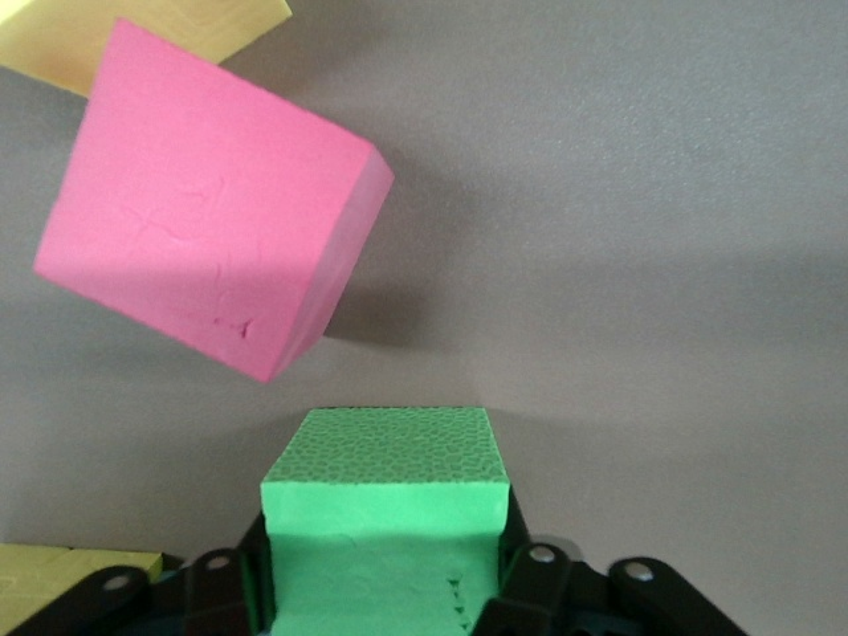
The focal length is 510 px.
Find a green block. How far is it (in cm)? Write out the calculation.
Pixel: (387, 500)
Endpoints: (266, 521), (505, 521)
Span in pixels = 505 - 266 = 239 px
True span ≈ 5.6 cm
Depth = focal length × true span / span in pixels = 510 × 5.6 / 239 = 11.9 cm
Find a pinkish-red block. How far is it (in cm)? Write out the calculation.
Pixel: (213, 215)
Endpoints: (150, 325), (262, 89)
Span in pixels = √((262 - 150)² + (325 - 89)²) = 261 px
True span ≈ 5.7 cm
Depth = focal length × true span / span in pixels = 510 × 5.7 / 261 = 11.1 cm
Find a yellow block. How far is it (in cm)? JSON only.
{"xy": [51, 39], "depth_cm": 11.3}
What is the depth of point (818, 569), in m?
0.185
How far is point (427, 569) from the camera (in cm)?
12.0
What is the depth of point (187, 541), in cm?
19.1
